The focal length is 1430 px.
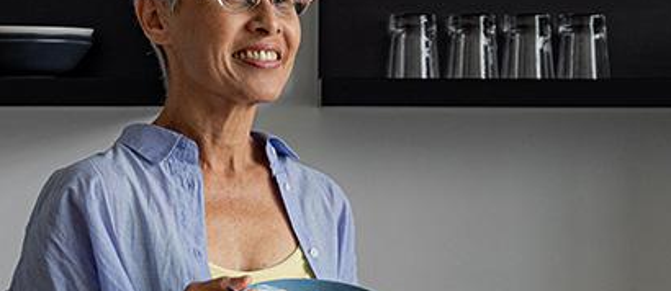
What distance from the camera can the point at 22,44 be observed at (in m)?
2.10

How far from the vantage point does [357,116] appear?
2292 mm

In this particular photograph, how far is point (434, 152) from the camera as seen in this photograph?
2289 millimetres

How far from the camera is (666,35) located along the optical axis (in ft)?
7.37

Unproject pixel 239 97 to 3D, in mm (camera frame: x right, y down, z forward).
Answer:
(-94, -48, 1410)

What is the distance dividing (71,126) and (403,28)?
1.83 ft

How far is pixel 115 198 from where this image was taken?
1.36 m

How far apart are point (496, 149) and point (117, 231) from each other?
3.45 feet

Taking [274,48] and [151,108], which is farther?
[151,108]

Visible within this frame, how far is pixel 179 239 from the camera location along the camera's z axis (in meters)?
1.37

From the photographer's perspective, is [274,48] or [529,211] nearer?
[274,48]

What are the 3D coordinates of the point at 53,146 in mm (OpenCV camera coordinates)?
(-452, 1, 2293)

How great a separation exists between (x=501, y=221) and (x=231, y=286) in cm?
112

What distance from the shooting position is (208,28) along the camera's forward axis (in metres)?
1.39

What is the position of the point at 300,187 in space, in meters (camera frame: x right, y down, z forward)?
(-0.04, 0.04, 1.54)

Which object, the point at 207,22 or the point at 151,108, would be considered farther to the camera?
the point at 151,108

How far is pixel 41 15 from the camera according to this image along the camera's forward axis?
2.27m

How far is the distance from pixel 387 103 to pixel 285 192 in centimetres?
59

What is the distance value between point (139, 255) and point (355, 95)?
762 mm

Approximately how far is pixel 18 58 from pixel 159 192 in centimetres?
79

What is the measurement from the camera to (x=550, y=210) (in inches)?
90.1
